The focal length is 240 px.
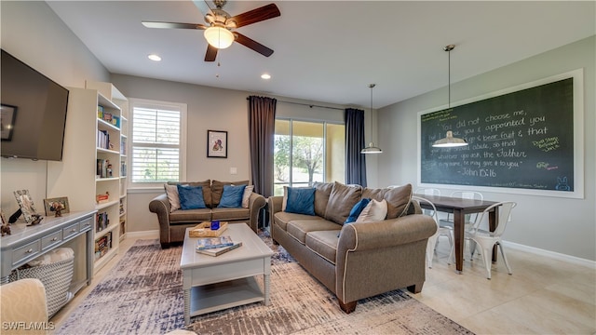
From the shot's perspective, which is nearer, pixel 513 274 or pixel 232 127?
pixel 513 274

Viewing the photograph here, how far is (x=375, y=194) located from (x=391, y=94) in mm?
3272

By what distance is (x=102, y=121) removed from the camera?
2.82 metres

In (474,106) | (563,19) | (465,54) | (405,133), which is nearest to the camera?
(563,19)

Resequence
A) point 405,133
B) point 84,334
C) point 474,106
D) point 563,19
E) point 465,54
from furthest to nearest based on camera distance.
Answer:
point 405,133 > point 474,106 > point 465,54 > point 563,19 > point 84,334

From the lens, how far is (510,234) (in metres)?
3.58

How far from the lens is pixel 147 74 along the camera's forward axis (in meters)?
3.98

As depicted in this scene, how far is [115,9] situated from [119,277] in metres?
2.74

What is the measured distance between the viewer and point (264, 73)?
3873 millimetres

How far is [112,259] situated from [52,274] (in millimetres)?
1305

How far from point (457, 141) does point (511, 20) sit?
1.35 m

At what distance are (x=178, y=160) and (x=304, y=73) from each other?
2718 mm

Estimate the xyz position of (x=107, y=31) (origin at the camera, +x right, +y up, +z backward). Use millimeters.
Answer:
(-2191, 1569, -2717)

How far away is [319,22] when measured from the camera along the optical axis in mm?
2557

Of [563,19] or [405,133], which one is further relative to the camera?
[405,133]

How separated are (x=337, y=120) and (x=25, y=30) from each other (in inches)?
195

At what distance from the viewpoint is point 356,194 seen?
9.33 ft

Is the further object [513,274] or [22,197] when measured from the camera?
[513,274]

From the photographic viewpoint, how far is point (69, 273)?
199 cm

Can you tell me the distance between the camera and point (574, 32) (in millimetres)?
2742

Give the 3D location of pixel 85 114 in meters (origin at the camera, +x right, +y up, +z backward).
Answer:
(-2.28, 0.56, -2.53)

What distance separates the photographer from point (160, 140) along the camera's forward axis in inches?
165

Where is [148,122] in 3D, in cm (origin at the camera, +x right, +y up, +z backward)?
(-261, 79, -412)
